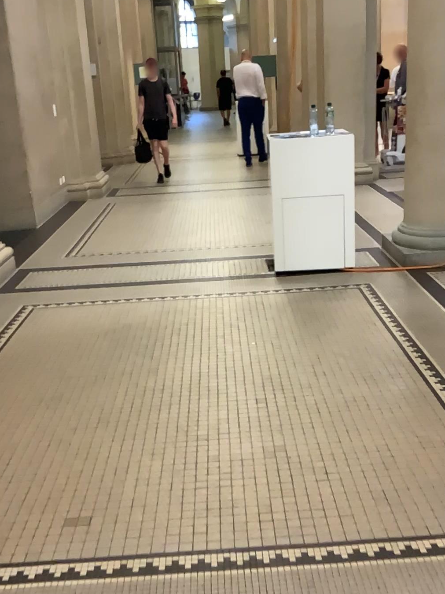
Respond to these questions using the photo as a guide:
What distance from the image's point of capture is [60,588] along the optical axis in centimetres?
211

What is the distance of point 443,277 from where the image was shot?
16.0 feet

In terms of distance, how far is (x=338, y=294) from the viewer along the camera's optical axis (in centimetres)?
467

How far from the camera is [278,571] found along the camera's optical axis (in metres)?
2.13

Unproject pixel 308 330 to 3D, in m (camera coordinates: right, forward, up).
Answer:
(0.50, 4.07, -0.19)

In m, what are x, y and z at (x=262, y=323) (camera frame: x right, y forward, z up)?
(0.24, 4.23, -0.16)

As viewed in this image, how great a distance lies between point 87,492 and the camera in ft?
8.52

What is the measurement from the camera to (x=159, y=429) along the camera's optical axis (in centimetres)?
303

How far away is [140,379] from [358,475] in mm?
1342

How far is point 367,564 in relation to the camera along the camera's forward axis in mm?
2130

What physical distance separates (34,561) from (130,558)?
0.30 m

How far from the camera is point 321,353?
373 centimetres

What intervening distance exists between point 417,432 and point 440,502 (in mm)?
479

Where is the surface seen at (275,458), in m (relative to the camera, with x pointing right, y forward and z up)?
(0.21, 2.74, -0.63)

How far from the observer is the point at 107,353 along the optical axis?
12.8 feet
